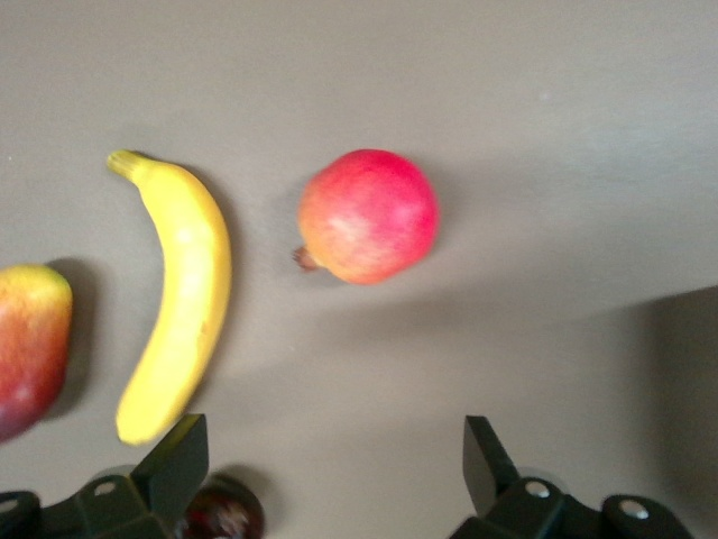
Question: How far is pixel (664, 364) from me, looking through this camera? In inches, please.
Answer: Estimated at 11.6 inches.

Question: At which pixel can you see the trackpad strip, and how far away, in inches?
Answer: I can't tell, because I don't see any trackpad strip.

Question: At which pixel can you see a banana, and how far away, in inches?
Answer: (180, 298), 10.2 inches

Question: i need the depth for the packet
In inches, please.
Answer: I can't see the packet here.

